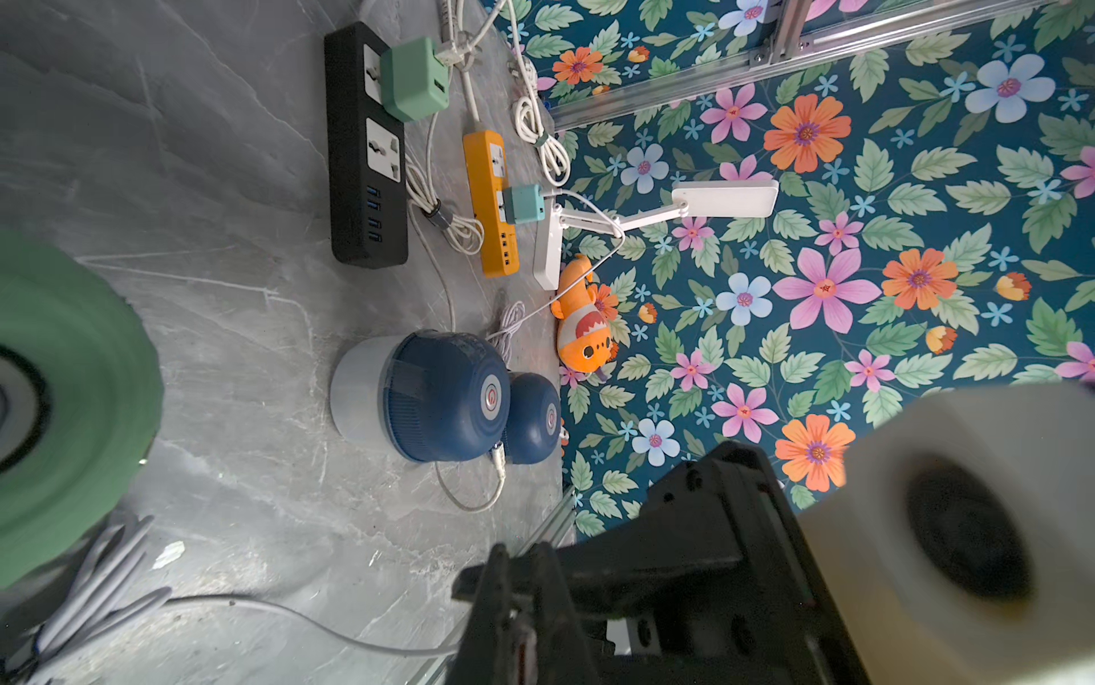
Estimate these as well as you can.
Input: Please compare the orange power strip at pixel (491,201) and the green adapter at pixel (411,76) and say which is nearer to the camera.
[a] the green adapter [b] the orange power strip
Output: a
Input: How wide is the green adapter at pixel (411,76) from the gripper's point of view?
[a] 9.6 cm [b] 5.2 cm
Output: b
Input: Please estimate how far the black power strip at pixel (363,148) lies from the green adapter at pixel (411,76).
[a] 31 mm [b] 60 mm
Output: b
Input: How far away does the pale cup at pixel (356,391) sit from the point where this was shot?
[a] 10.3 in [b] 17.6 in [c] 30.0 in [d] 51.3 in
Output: a
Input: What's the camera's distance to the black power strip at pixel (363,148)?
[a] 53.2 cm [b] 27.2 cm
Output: b
